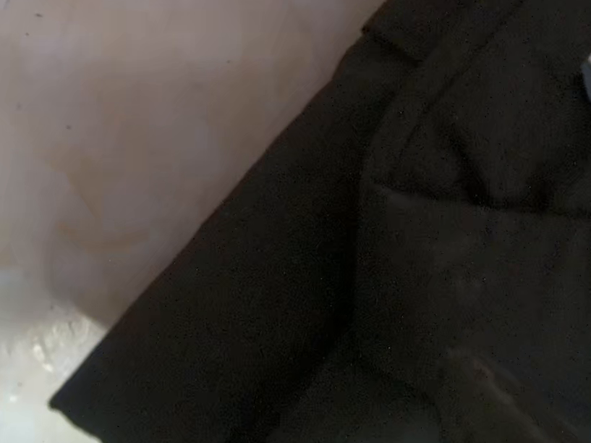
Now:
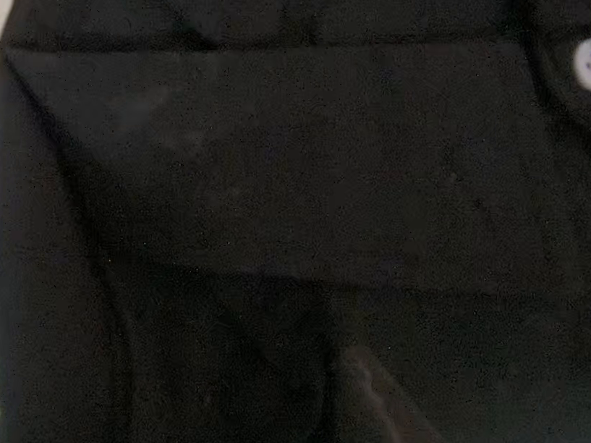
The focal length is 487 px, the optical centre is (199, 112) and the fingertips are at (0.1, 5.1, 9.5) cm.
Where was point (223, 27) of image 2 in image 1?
[498, 184]
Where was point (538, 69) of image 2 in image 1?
out of view
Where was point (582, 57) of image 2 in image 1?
out of view
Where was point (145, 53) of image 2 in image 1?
[460, 205]
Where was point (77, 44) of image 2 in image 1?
[413, 186]
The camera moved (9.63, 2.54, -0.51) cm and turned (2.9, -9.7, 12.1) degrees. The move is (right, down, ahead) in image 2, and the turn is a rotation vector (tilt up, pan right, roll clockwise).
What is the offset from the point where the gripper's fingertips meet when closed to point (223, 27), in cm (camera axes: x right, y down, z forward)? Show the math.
Match in image 1: (498, 184)
Lens distortion: small
Without the rotation = (498, 184) rotated by (-2.9, 9.7, -12.1) degrees = (641, 138)
Parallax in x = 641 - 223 = 418 px
Pixels from centre = 641 - 199 = 442 px
Depth = (focal length · move right - pixels from centre · move ahead) / parallax = (487 · 9.63 - 442 · (-0.51)) / 418 = (4689.81 - (-225.42)) / 418 = 4915.23 / 418 = 11.8 cm
Right of the camera ≈ 0.6 cm
Down from the camera ≈ -1.9 cm
Offset = (right, down, depth) - fingertips = (0.6, -1.9, 11.8) - (0.1, 5.1, 9.5) = (0.5, -7.0, 2.3) cm
Between the fingers? no
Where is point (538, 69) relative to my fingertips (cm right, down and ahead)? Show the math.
Match in image 1: out of view, so can't triangulate
Depth by eye ≈ 12.0 cm
Right of the camera = (x - centre x) · depth / focal length = (538 - 199) · 12.0 / 487 = 8.4 cm
Down from the camera = (y - centre y) · depth / focal length = (69 - 112) · 12.0 / 487 = -1.1 cm
Offset = (right, down, depth) - fingertips = (8.4, -1.1, 12.0) - (0.1, 5.1, 9.5) = (8.3, -6.2, 2.5) cm
Between the fingers? no
